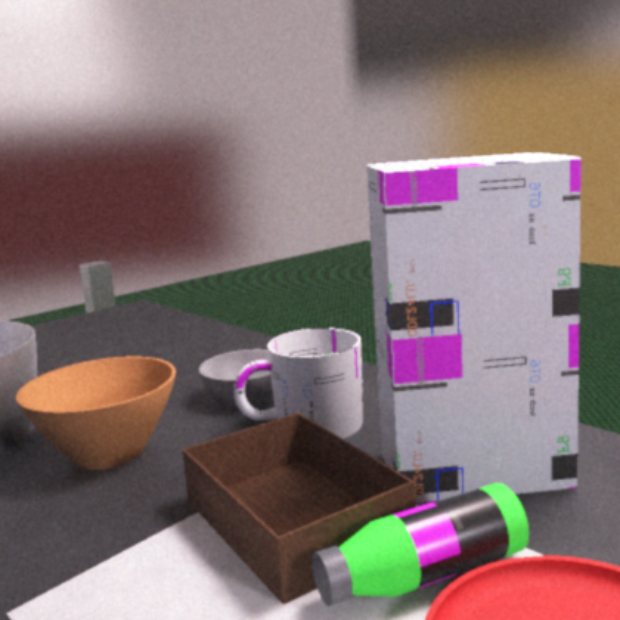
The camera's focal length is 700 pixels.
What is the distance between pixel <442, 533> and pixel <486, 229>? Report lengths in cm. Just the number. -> 20.0
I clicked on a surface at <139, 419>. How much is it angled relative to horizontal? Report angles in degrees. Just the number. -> 63
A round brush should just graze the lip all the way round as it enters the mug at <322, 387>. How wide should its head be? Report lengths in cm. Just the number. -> 8.3
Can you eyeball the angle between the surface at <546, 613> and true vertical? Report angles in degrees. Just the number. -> 90
